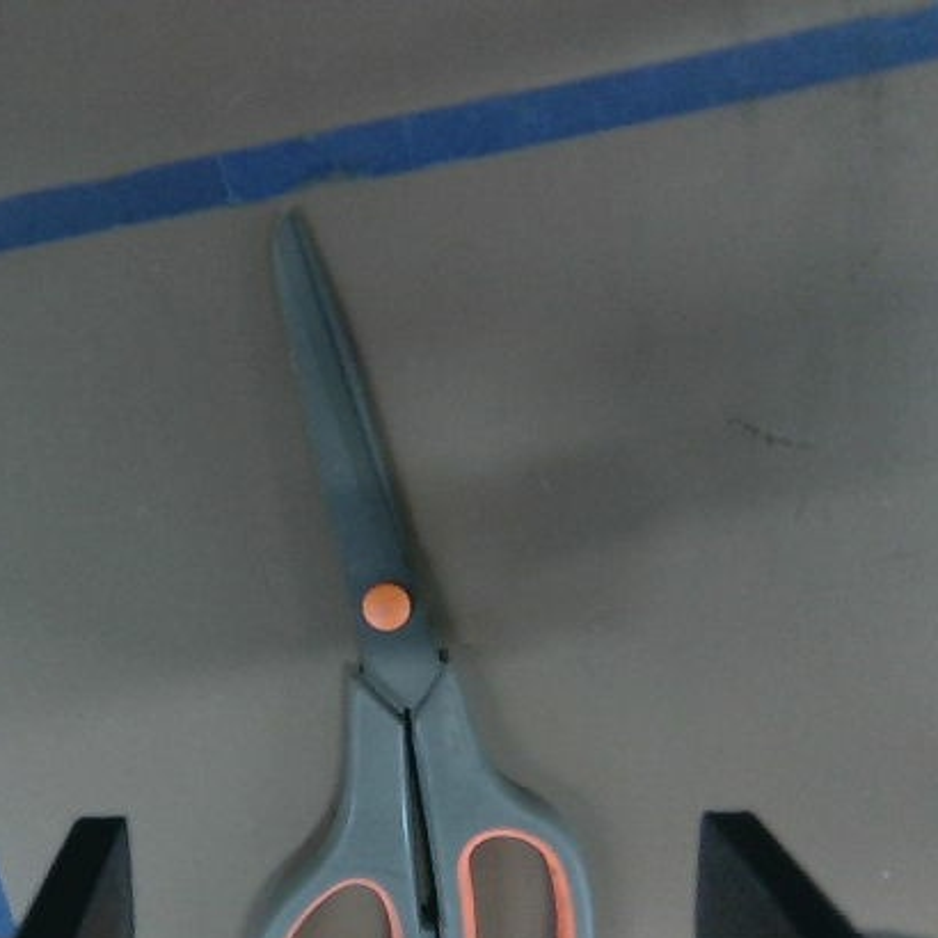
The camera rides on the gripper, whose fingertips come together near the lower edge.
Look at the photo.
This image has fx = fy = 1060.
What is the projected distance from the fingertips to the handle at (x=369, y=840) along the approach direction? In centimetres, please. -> 7.2cm
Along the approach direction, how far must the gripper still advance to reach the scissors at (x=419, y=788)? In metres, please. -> 0.075m
